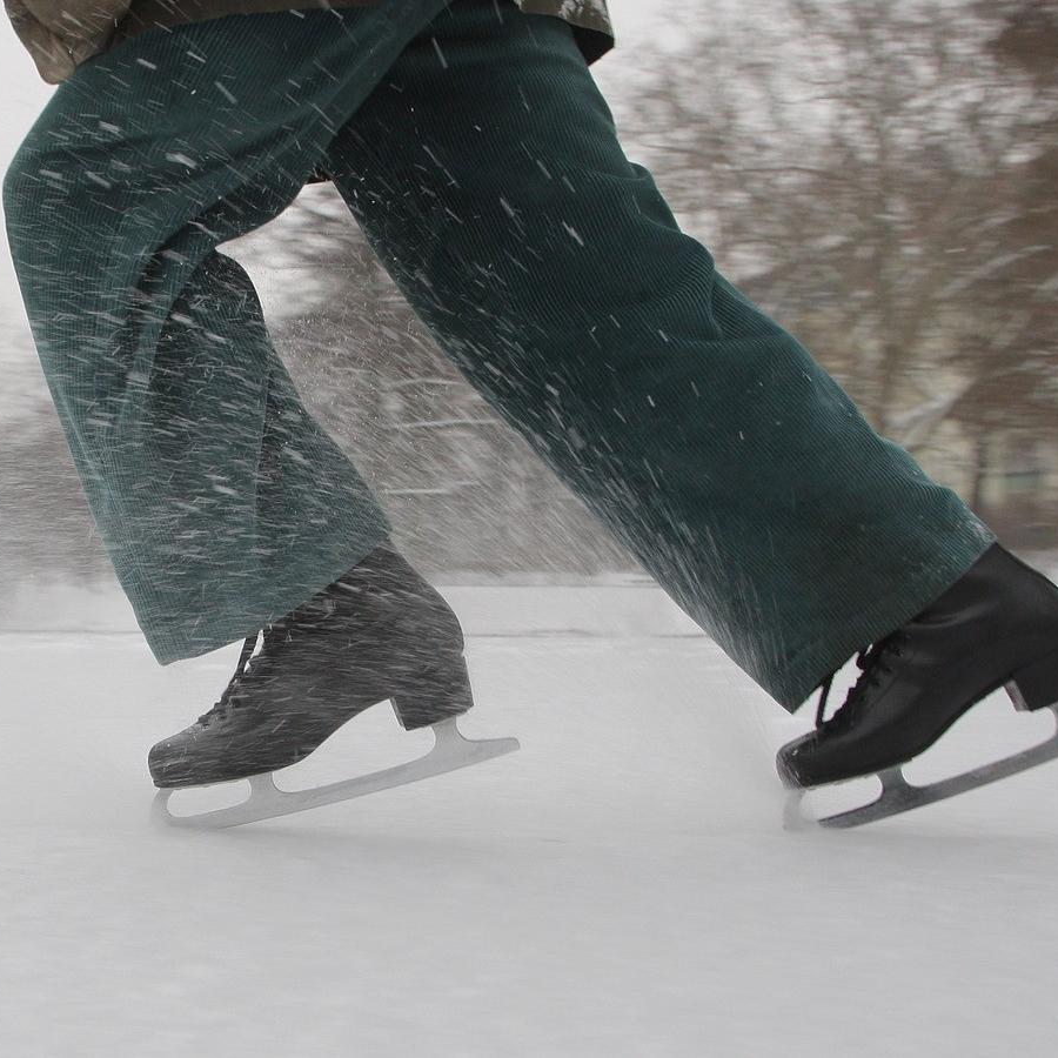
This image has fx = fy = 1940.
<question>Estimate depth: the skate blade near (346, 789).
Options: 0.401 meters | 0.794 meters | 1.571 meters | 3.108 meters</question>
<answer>1.571 meters</answer>
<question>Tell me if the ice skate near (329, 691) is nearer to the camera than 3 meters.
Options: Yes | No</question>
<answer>Yes</answer>
